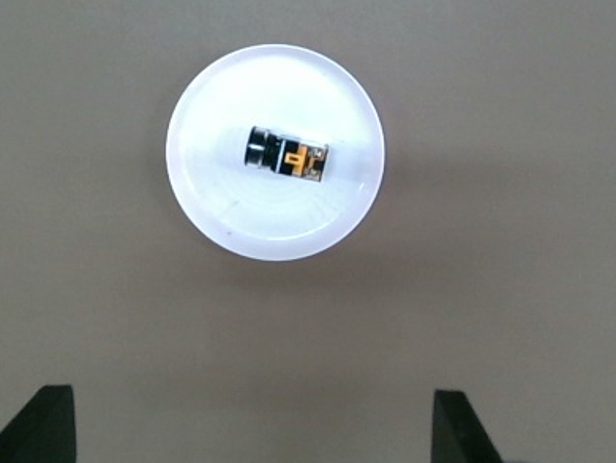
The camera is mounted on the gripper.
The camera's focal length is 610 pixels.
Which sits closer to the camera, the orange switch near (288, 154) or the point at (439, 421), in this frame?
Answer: The point at (439, 421).
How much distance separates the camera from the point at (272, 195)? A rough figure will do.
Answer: 54 cm.
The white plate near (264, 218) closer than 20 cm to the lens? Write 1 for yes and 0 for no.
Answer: 0
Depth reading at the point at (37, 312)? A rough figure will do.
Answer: 57 cm.
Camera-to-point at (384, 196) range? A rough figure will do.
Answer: 54 cm.
